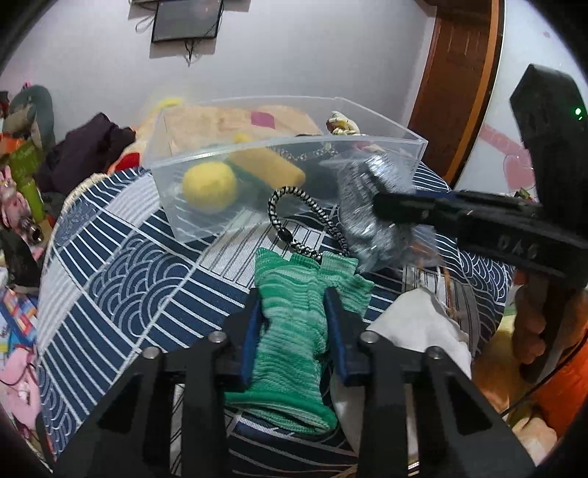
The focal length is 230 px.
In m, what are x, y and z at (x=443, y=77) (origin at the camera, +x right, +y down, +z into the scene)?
(1.384, -1.500, 1.348)

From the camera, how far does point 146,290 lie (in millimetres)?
129

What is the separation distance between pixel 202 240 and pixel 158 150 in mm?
83

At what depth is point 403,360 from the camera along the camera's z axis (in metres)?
0.066

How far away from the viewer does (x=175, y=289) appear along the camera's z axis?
13.4 cm

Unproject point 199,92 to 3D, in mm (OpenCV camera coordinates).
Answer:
(-604, -924, 1119)

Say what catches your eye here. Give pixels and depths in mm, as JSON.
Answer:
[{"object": "green sock", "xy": [294, 330], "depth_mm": 93}, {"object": "yellow ball", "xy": [209, 185], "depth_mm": 136}]

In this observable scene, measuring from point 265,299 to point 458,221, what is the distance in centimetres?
9.7

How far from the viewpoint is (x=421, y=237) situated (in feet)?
0.476

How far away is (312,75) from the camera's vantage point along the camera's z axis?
133.7cm

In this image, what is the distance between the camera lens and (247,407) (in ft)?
0.273

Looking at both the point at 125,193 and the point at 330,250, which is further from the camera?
the point at 125,193

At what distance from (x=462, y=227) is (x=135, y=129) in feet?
2.820

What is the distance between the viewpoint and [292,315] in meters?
0.099

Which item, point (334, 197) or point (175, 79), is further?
point (175, 79)

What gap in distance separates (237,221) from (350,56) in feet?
6.126

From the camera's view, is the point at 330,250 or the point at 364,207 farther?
the point at 330,250

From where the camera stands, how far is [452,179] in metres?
1.100
